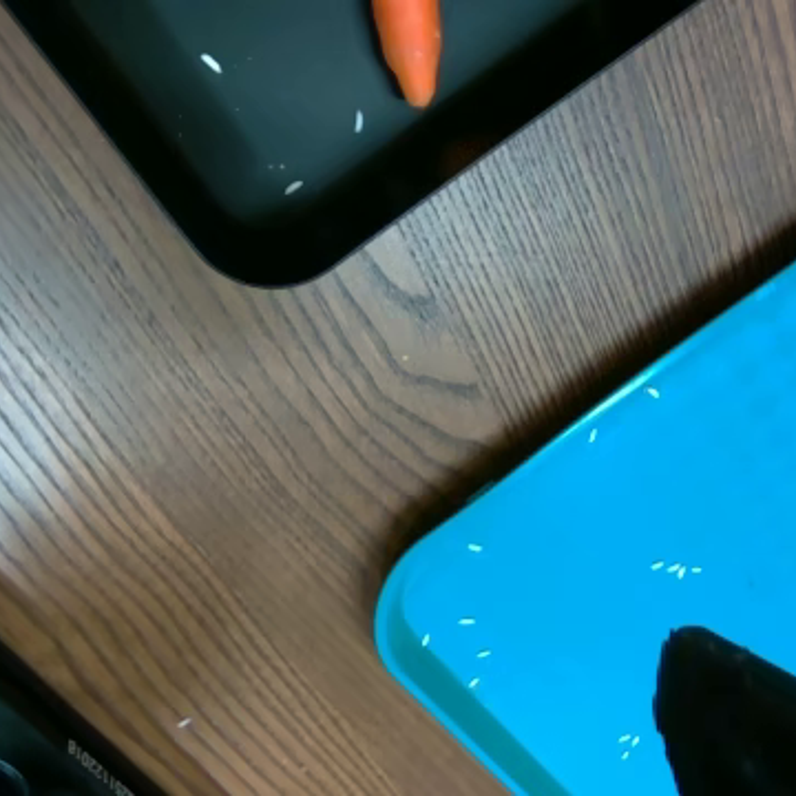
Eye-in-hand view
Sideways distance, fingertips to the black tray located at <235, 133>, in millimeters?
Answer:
24 millimeters left.
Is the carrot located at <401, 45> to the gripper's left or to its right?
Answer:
Right.
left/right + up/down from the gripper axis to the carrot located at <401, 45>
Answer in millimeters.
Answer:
23 millimeters right and 73 millimeters up.
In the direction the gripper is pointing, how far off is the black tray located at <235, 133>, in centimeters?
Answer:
~15.2 centimeters.
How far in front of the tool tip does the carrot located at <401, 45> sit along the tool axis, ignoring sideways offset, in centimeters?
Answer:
~14.4 centimeters.
